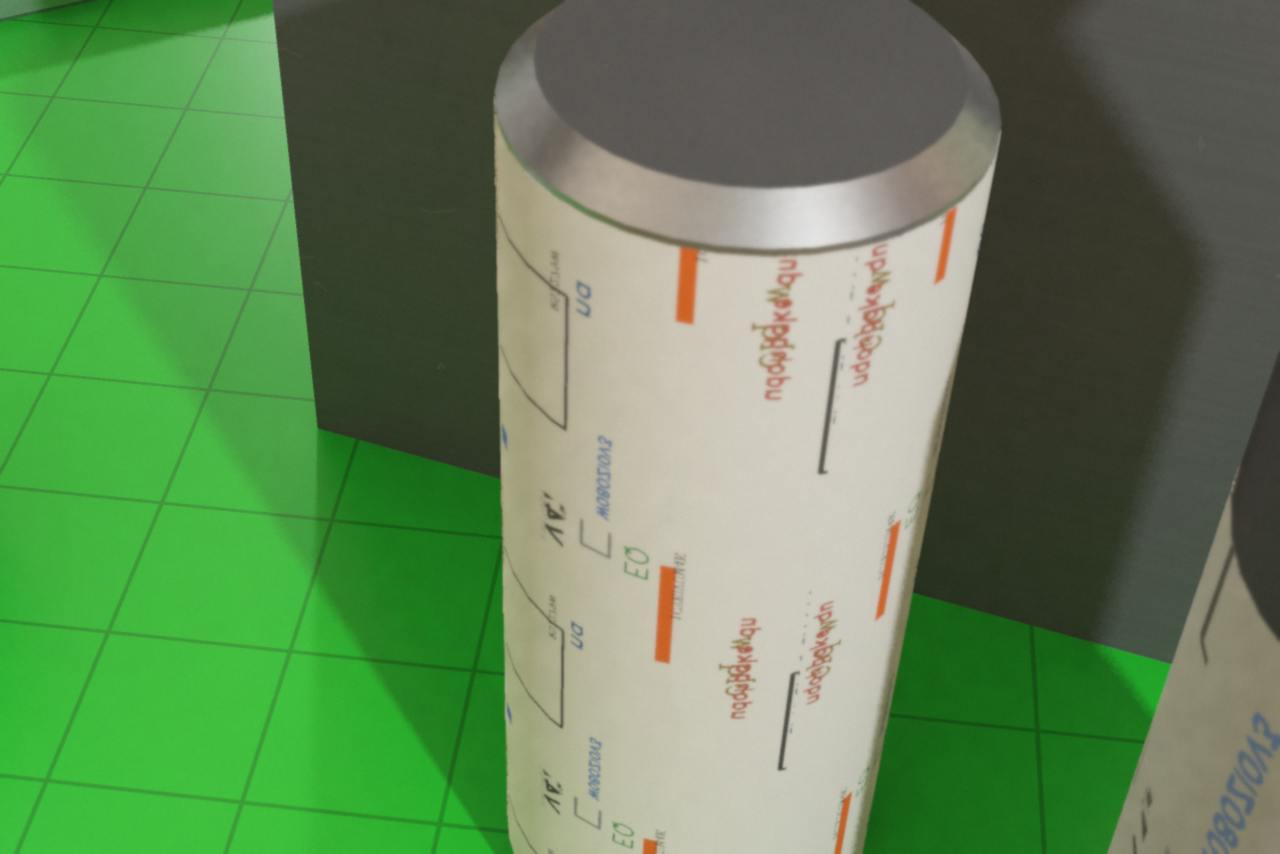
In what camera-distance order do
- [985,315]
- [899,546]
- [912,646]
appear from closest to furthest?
[899,546] < [985,315] < [912,646]

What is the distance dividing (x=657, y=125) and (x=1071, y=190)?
9.6 centimetres

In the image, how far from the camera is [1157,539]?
302mm

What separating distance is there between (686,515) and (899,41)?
0.055 meters

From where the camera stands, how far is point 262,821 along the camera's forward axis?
28.9cm

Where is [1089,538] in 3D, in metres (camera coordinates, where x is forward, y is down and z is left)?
(0.307, 0.018, -0.072)

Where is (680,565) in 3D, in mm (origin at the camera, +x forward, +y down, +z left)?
(213, 15, -4)

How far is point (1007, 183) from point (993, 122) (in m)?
0.073

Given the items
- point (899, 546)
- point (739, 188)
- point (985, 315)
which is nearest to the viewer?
point (739, 188)

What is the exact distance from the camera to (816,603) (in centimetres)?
22.0

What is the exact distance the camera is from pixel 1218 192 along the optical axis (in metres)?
0.260

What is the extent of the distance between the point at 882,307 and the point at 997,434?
113 millimetres

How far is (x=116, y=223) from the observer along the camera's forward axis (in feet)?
1.300

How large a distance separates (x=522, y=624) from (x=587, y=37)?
7.6 cm

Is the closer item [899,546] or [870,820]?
[899,546]

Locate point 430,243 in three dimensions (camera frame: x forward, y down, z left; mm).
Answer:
(314, -30, 34)

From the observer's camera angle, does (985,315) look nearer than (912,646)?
Yes

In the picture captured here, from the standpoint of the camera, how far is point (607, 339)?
0.642 ft

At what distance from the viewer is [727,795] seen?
0.241 m

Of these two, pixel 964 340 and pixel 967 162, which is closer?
pixel 967 162

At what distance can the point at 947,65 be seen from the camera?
0.658 ft

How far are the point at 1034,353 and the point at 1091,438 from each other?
0.057 feet

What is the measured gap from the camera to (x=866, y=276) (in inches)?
7.40
